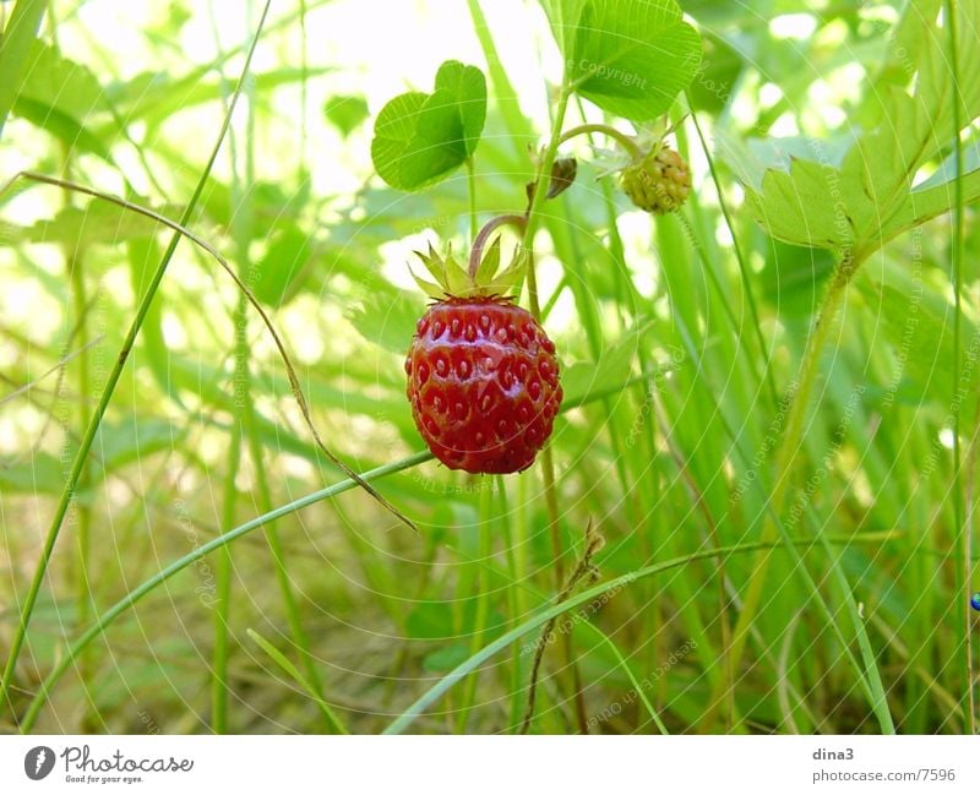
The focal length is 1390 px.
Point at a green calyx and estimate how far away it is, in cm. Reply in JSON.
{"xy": [472, 276], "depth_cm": 11.0}
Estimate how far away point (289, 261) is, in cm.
13.8
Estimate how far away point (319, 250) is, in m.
0.144
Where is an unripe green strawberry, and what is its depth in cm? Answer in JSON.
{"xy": [658, 181], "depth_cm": 11.5}
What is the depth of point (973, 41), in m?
0.115
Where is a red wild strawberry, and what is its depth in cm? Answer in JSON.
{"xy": [482, 371], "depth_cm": 11.0}
